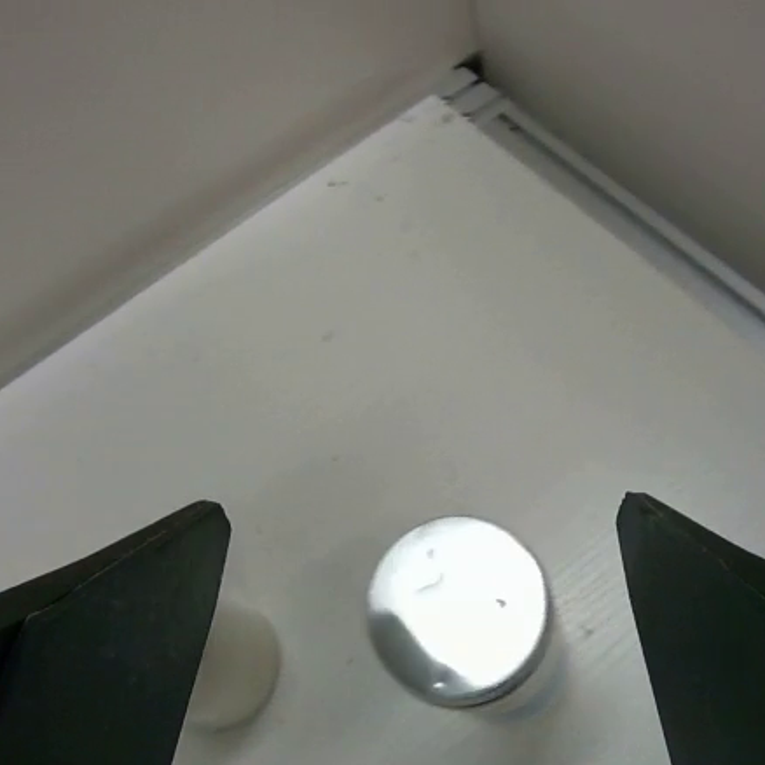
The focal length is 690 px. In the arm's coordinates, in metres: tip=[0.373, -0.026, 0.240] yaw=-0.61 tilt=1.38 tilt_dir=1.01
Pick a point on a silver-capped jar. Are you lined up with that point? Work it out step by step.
Silver-capped jar: pixel (460, 608)
Where the gripper would land if lowered vertically: (484, 598)
Offset right in the image ≈ -0.008 m
Offset up in the image ≈ -0.003 m
Image right, in the arm's axes = (cos(yaw), sin(yaw)) = (cos(-0.61), sin(-0.61)) = (0.820, -0.573)
Image up, in the arm's axes = (-sin(yaw), cos(yaw)) = (0.573, 0.820)
Move = offset right × image right + offset up × image up = -0.008 × (0.820, -0.573) + (-0.003) × (0.573, 0.820) = (-0.008, 0.002) m
Target = tip + move = (0.373, -0.026) + (-0.008, 0.002) = (0.365, -0.024) m
Length of the move = √((-0.008)² + 0.002²) = 0.008 m
Lined up (within 0.02 m)? 0.008 < 0.02, so yes
